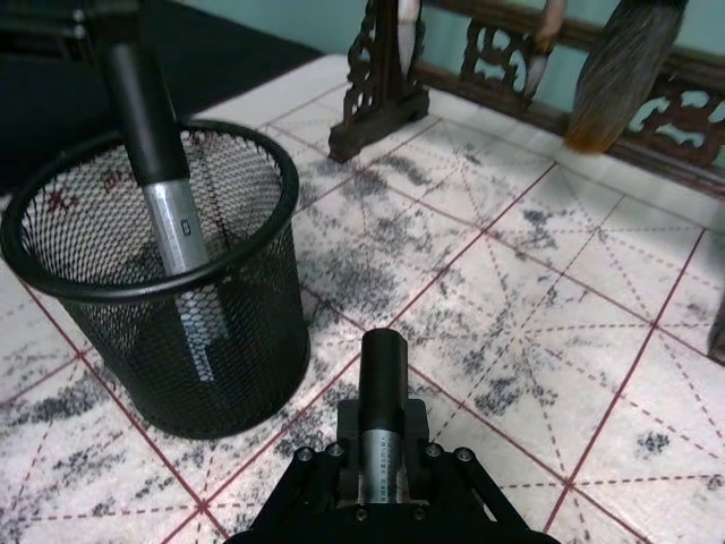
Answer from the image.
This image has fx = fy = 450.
Of the two, the surface at (x=501, y=414) and the surface at (x=172, y=524), which one is farther back?
Answer: the surface at (x=501, y=414)
Of the surface at (x=679, y=338) and the surface at (x=128, y=71), which has the smaller depth?
Answer: the surface at (x=128, y=71)
I'm trying to figure out if the surface at (x=212, y=434) or the surface at (x=566, y=196) is closer to the camera. Which?
Answer: the surface at (x=212, y=434)
Say how far the surface at (x=566, y=196) is from the surface at (x=212, y=434). (in cm)
Answer: around 25.3 centimetres
distance from camera to the surface at (x=124, y=397) in cm?
Answer: around 19.5 centimetres
How far does the surface at (x=172, y=524) sit from the surface at (x=501, y=414) in cm?
Answer: around 13.7 centimetres
I want to know how far the surface at (x=128, y=71) is from the surface at (x=124, y=397). (in cm)
Answer: around 13.4 centimetres
